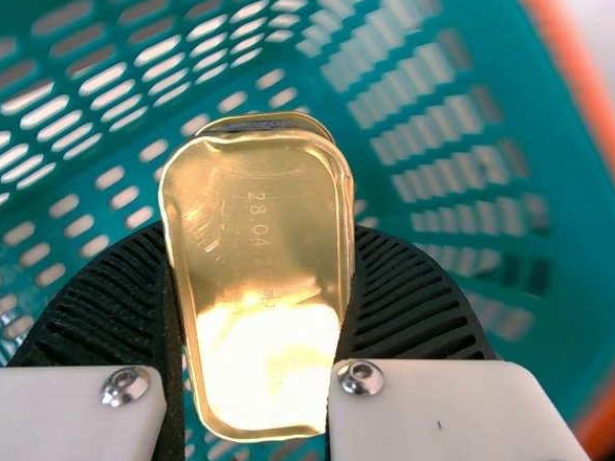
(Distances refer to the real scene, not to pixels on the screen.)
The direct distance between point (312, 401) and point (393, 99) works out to 219 millimetres.
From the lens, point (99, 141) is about 269 millimetres away.
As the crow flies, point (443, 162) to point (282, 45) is 148 millimetres.
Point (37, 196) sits 281 millimetres from the camera.
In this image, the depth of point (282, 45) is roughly 303 millimetres.
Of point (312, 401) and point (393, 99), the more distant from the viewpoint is point (393, 99).
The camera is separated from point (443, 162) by 274 millimetres.
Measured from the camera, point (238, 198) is 101 millimetres away.
